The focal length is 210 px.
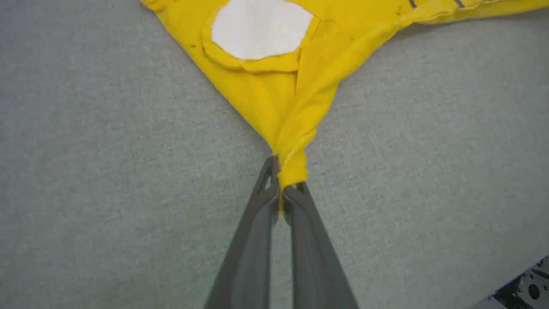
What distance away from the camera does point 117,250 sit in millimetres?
112

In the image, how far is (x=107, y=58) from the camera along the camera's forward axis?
0.453ft

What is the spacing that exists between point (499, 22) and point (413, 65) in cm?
12.8

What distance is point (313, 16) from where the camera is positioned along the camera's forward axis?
15.5cm

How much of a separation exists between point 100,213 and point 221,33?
5.31 inches

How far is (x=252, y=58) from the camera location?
14.0cm

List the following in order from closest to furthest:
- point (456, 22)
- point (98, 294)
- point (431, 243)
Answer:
point (98, 294)
point (431, 243)
point (456, 22)

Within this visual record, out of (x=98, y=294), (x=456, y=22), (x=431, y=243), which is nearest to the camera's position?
(x=98, y=294)

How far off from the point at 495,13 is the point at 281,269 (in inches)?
11.50

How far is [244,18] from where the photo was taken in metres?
0.15

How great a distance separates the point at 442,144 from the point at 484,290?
0.11 m

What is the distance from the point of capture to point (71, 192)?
0.378 ft

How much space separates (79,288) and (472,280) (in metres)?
0.25

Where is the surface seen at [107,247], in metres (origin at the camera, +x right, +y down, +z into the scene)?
(-0.092, 0.056, 0.111)

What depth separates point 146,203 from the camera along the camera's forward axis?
11.8cm

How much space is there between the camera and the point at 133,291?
0.11 meters

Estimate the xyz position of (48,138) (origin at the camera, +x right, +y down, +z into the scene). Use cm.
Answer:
(-13.8, -0.5, 12.1)

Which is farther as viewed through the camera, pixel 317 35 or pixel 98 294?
pixel 317 35

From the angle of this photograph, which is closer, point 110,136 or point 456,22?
point 110,136

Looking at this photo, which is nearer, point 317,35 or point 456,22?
point 317,35

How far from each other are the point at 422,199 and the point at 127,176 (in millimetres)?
188

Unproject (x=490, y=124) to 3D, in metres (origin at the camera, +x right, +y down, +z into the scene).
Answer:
(0.171, -0.018, 0.157)

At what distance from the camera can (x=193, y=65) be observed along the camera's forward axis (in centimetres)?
14.2
